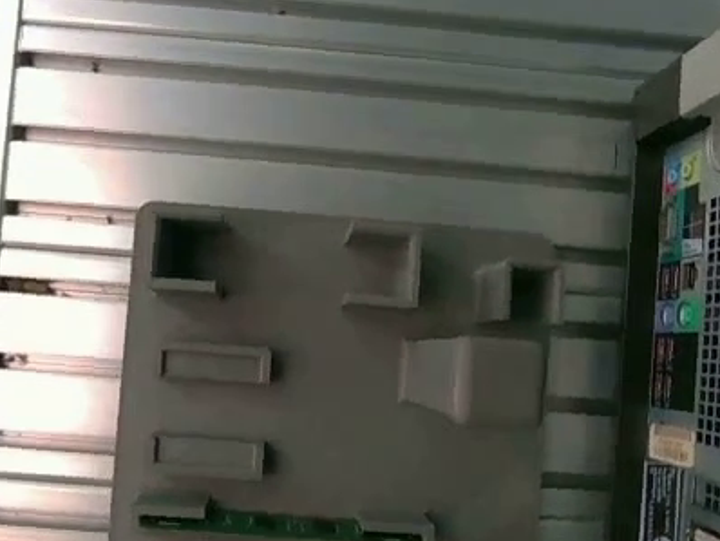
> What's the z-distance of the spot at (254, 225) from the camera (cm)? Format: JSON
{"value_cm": 36.6}
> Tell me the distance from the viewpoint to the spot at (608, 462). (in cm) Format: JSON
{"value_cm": 38.3}
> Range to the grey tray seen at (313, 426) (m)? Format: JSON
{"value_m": 0.359}
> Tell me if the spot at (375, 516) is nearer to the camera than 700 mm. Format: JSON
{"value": true}
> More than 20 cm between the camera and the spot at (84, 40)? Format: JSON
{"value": true}
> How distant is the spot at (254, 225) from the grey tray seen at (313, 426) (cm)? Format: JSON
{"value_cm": 10.6}
